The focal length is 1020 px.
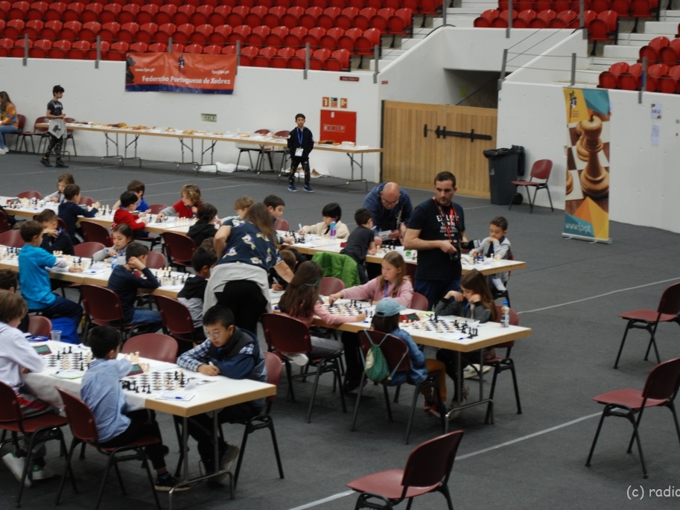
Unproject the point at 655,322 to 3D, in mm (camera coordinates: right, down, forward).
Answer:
(2827, 600, 9111)

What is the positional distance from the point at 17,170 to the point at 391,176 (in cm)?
781

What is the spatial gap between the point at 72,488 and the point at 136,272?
2.99 meters

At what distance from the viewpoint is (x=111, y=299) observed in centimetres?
890

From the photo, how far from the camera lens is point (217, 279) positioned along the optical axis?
26.0 feet

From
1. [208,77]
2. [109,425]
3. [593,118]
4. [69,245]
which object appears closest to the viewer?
[109,425]

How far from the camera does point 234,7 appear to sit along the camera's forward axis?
80.0ft

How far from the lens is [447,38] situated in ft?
69.0

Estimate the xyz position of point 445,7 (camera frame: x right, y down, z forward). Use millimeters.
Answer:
(2189, -5116, 21093)

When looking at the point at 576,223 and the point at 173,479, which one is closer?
the point at 173,479

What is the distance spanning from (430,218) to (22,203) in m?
6.96

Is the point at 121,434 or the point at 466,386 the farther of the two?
the point at 466,386

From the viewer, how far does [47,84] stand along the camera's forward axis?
2435cm

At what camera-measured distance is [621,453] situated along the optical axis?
7188 millimetres

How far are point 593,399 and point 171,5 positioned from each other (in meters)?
19.6

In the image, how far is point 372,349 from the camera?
7420mm

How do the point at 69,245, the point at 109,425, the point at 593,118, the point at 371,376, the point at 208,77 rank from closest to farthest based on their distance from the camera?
the point at 109,425
the point at 371,376
the point at 69,245
the point at 593,118
the point at 208,77

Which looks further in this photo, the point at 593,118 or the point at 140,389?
the point at 593,118

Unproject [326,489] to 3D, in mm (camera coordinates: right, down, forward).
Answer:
(-86, 1503, 6536)

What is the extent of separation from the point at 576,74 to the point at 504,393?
454 inches

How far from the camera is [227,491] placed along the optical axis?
654 cm

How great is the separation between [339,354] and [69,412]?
263cm

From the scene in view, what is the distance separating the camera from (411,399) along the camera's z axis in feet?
27.5
